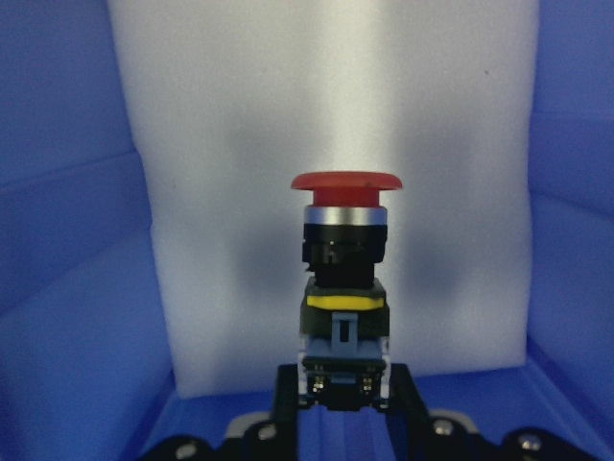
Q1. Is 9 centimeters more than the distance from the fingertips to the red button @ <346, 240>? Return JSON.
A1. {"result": true}

